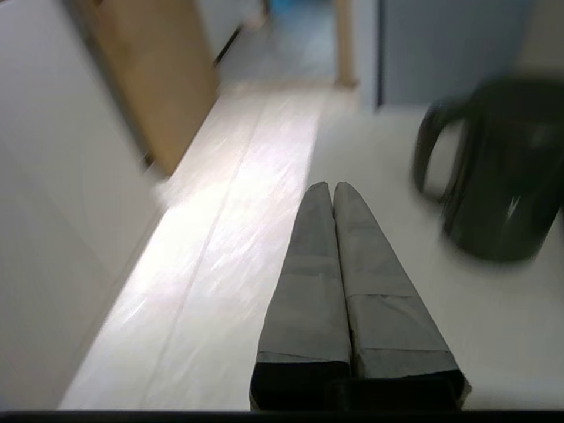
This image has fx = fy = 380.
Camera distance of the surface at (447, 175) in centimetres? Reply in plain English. The surface at (447, 175) has a depth from the camera of 67.0 cm.
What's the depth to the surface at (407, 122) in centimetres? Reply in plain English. The distance from the camera to the surface at (407, 122) is 81.0 cm.
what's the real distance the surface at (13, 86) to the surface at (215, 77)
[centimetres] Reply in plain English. As the crow flies, the surface at (13, 86) to the surface at (215, 77) is 195.2 cm.
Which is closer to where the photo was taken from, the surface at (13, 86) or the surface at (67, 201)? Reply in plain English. Weighing the surface at (13, 86) against the surface at (67, 201) for camera distance, the nearer is the surface at (13, 86).
